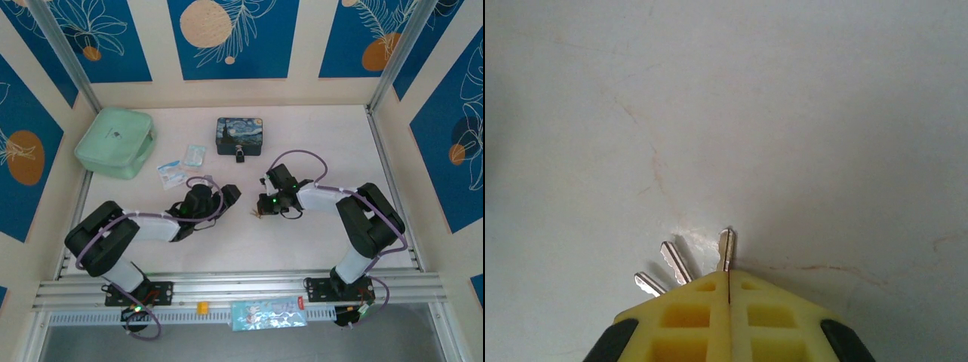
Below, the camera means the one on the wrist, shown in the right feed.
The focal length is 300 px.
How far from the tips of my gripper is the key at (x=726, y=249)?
The fingertips are 1.2cm from the key at (x=726, y=249).
